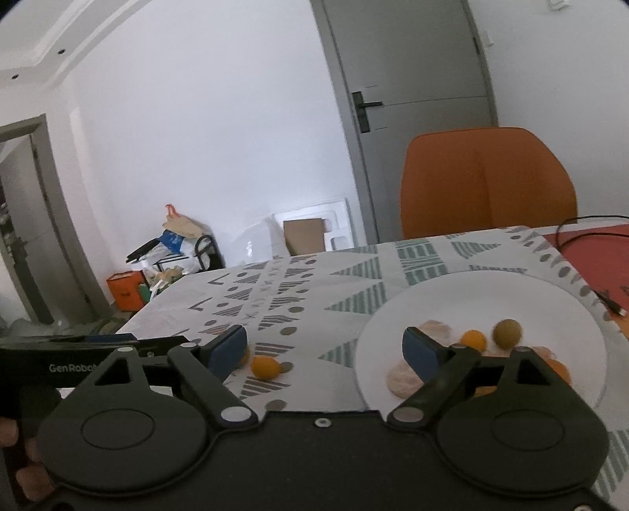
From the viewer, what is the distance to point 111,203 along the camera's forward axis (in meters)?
1.90

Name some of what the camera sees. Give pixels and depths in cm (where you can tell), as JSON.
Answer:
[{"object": "greenish-yellow fruit", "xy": [507, 333], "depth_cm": 19.7}, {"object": "black cable", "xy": [582, 232]}, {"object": "white plate", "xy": [511, 291], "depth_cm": 23.6}, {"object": "small orange fruit", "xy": [474, 339]}]

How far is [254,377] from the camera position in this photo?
0.26m

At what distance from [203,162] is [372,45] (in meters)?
1.21

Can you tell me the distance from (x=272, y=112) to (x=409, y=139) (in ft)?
2.51

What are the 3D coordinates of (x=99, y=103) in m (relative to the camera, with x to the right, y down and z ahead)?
(-1.748, -1.223, 1.540)

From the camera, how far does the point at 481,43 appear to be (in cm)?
108.2

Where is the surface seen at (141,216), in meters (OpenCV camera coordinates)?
(-1.375, -0.328, 1.897)

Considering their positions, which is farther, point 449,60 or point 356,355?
point 449,60

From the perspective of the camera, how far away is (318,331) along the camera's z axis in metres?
0.30

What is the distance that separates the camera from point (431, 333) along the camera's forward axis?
23.0 centimetres

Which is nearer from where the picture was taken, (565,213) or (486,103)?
(565,213)

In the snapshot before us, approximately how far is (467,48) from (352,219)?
4.012ft

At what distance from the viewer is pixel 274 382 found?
0.25 m

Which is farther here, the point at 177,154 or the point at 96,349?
the point at 177,154

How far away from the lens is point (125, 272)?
6.984ft

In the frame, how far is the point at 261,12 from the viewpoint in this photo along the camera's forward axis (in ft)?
3.97

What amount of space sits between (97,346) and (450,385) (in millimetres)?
153
